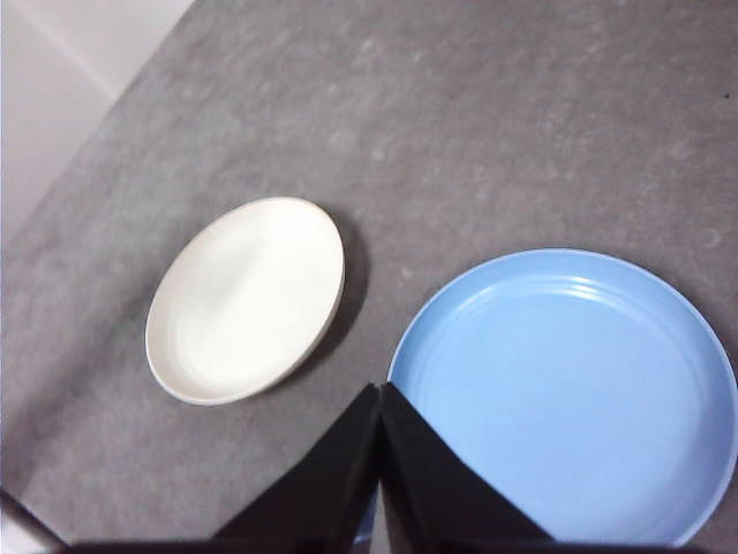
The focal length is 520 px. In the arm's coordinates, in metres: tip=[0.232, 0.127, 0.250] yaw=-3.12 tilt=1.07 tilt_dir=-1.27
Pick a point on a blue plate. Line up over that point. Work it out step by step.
Blue plate: at (570, 375)
Spot straight below the gripper: (557, 550)
Error right in the picture ≈ 0.027 m
Error up in the picture ≈ 0.096 m
Picture right, in the arm's axes = (cos(yaw), sin(yaw)) = (cos(-3.12), sin(-3.12)) = (-1.000, -0.022)
Picture up, in the arm's axes = (-sin(yaw), cos(yaw)) = (0.022, -1.000)
Move = error right * picture right + error up * picture up = 0.027 * (-1.000, -0.022) + 0.096 * (0.022, -1.000) = (-0.025, -0.097) m
Goal = tip + move = (0.232, 0.127) + (-0.025, -0.097) = (0.207, 0.030) m
Distance to move = sqrt((-0.025)^2 + (-0.097)^2) = 0.100 m
Lined up before the move (within 0.02 m)? 0.100 >= 0.02, so no
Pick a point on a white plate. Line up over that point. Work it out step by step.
White plate: at (247, 299)
Spot straight below the gripper: (557, 550)
Error right in the picture ≈ -0.227 m
Error up in the picture ≈ 0.209 m
Picture right, in the arm's axes = (cos(yaw), sin(yaw)) = (cos(-3.12), sin(-3.12)) = (-1.000, -0.022)
Picture up, in the arm's axes = (-sin(yaw), cos(yaw)) = (0.022, -1.000)
Move = error right * picture right + error up * picture up = -0.227 * (-1.000, -0.022) + 0.209 * (0.022, -1.000) = (0.232, -0.204) m
Goal = tip + move = (0.232, 0.127) + (0.232, -0.204) = (0.464, -0.077) m
Distance to move = sqrt(0.232^2 + (-0.204)^2) = 0.309 m
Lined up before the move (within 0.02 m)? 0.309 >= 0.02, so no
